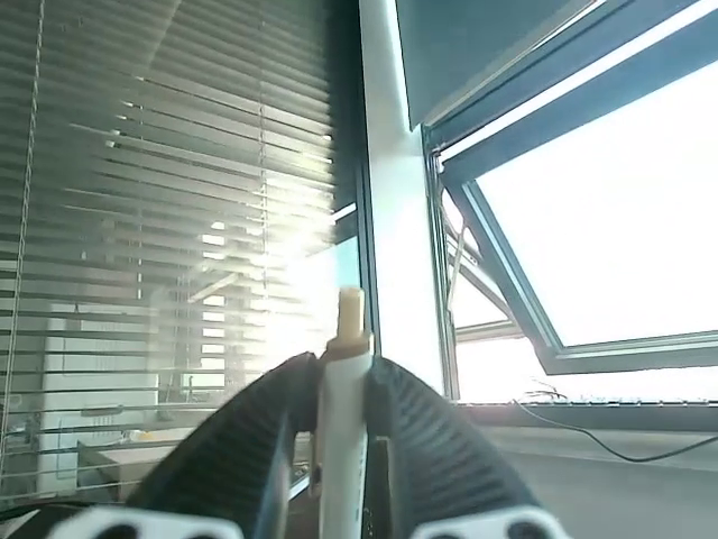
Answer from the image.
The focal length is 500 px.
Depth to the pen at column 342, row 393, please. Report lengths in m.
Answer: 0.124 meters from the camera.
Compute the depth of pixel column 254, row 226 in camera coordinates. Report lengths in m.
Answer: Estimated at 0.832 meters.
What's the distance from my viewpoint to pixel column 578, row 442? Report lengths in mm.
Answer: The depth is 580 millimeters.
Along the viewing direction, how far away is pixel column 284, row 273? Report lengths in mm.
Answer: It's about 855 millimeters away.
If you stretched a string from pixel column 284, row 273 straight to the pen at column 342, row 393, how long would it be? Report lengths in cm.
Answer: That's roughly 74.5 centimeters.
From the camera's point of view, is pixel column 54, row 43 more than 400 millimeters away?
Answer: yes
